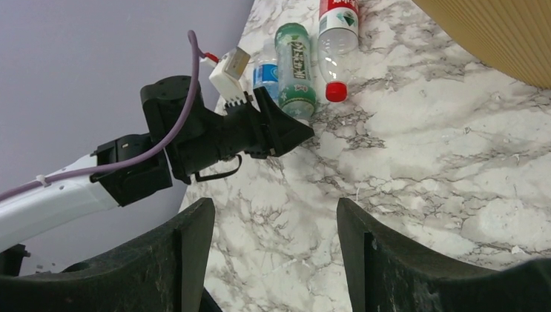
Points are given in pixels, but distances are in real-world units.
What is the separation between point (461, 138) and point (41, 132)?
797mm

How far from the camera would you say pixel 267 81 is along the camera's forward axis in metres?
0.599

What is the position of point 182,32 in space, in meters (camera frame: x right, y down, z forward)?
(-0.236, -0.312, 0.829)

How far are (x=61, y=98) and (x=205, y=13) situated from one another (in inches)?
15.68

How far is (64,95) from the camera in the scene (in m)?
0.719

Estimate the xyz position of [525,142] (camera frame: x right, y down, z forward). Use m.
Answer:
(0.247, -0.013, 0.305)

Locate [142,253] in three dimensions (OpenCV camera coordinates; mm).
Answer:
(-35, 26, 84)

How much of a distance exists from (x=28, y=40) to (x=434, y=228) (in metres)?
0.812

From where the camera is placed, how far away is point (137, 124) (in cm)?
81.2

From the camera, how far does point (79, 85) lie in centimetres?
73.0

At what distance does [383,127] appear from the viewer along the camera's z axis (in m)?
0.440

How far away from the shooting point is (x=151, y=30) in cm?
78.9

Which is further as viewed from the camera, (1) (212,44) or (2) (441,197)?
(1) (212,44)

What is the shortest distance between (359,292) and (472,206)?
0.285 m

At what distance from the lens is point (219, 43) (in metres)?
0.887

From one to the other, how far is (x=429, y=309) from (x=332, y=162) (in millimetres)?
447

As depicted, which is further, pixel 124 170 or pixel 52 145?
pixel 52 145

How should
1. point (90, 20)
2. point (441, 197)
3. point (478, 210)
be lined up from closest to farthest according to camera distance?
point (478, 210), point (441, 197), point (90, 20)

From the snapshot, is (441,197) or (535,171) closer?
(535,171)

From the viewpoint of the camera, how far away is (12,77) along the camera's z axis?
666 millimetres

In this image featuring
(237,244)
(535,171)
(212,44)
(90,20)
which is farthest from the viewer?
(212,44)

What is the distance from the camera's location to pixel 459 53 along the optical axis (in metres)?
0.383

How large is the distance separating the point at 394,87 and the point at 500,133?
15.5cm
